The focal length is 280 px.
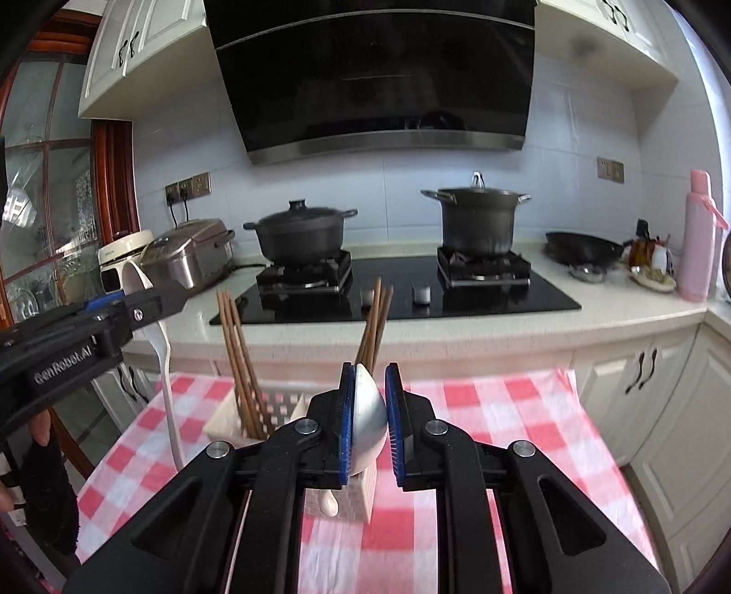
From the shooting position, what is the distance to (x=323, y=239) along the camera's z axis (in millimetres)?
653

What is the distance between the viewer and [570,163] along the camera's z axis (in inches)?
31.06

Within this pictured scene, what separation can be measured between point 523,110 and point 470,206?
1.434 feet

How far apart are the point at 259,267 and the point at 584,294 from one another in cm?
100.1

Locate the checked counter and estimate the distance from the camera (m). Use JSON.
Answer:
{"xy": [503, 414], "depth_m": 0.373}

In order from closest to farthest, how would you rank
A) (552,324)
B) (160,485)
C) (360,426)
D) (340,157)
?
1. (360,426)
2. (160,485)
3. (552,324)
4. (340,157)

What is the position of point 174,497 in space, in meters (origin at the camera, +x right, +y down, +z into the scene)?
(-0.043, 0.045, 0.041)

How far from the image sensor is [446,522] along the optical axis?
4.2cm

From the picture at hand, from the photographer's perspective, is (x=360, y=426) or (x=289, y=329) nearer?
(x=360, y=426)

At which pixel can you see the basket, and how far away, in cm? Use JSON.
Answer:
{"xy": [226, 422], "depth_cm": 23.5}

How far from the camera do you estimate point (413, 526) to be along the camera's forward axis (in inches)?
9.09

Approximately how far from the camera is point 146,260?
654 millimetres

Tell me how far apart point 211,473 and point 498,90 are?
0.93 metres

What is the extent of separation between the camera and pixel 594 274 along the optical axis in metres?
0.59

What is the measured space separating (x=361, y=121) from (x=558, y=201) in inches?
30.19

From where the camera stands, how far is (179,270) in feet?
2.25

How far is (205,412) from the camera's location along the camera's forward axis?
1.380ft

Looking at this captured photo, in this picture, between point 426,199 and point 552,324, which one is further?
point 426,199

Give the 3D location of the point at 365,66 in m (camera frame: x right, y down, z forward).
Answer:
(-0.001, -0.620, 0.581)
